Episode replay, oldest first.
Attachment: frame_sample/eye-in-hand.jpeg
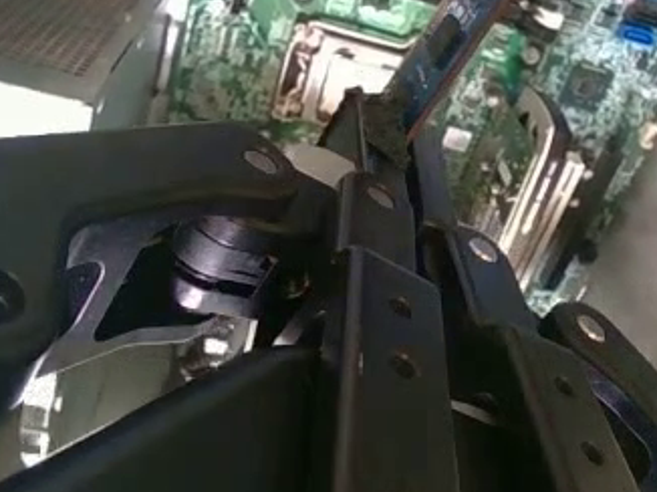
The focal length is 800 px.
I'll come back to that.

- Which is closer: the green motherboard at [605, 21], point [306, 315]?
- Point [306, 315].
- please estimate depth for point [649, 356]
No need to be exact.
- 38cm.
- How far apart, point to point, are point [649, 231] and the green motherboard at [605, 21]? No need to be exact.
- 11cm.
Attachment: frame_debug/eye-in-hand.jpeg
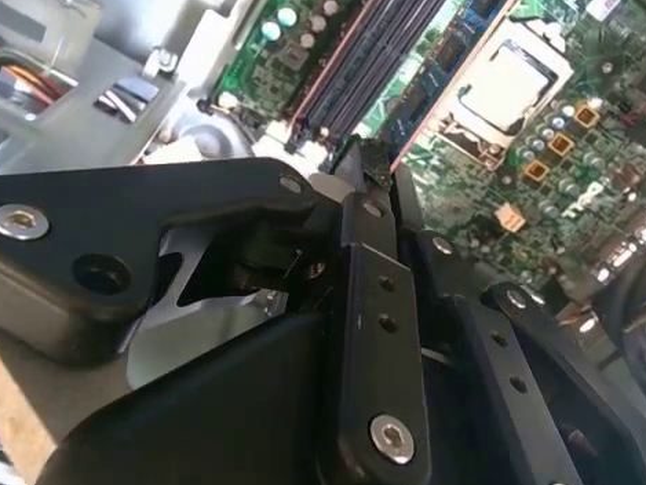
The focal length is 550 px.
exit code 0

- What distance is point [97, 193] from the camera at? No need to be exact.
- 8cm.
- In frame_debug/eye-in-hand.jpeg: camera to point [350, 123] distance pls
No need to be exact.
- 27cm.
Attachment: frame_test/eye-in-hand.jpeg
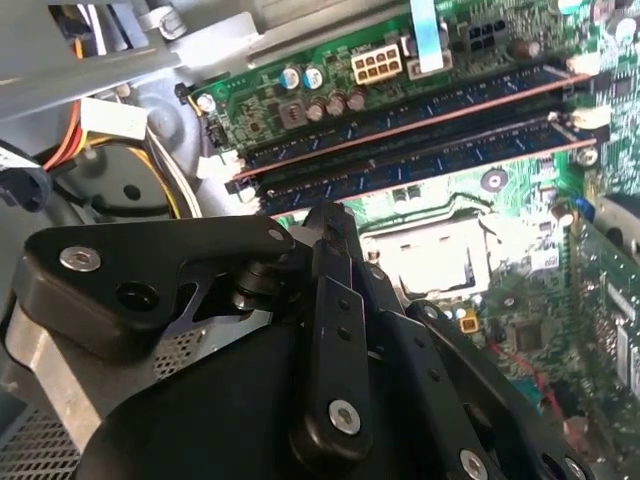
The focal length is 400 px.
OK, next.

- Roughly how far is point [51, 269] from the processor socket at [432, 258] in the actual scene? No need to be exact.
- 18cm.
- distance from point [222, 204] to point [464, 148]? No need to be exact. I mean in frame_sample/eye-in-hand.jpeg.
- 32cm.
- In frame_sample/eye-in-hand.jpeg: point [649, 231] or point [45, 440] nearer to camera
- Point [45, 440].
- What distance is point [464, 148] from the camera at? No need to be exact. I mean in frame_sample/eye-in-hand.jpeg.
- 41cm.
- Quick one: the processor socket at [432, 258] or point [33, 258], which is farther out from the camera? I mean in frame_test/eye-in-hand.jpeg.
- The processor socket at [432, 258].
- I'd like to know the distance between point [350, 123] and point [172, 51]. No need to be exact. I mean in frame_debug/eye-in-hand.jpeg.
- 10cm.
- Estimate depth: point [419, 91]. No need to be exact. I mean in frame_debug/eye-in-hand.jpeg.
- 26cm.
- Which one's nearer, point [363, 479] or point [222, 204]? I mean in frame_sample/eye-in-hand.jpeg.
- Point [363, 479].
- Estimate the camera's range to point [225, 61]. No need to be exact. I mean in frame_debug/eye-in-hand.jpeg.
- 27cm.
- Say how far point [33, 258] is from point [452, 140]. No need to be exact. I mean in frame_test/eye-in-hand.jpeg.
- 16cm.
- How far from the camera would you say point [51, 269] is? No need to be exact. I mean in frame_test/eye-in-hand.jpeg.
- 6cm.
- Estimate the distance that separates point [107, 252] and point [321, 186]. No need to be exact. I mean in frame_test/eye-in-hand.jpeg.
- 11cm.
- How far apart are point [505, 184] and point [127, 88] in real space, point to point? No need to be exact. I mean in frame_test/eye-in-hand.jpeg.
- 18cm.
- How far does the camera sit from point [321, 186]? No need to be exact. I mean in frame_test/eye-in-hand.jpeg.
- 18cm.
